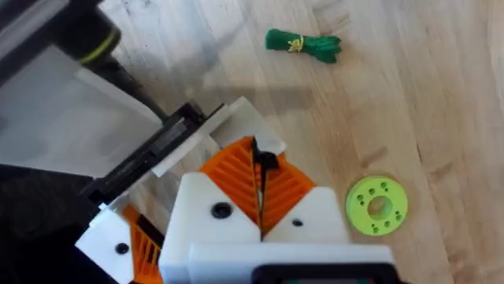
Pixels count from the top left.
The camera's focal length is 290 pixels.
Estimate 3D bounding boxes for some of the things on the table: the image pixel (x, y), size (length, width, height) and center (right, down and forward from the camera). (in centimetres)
green tied bundle: [324, 48]; [9.4, 3.1, 3.1]; [6.4, -12.3, 37.1] cm
lime green plastic ring: [376, 205]; [9.0, 8.6, 2.0]; [17.9, 9.1, 42.2] cm

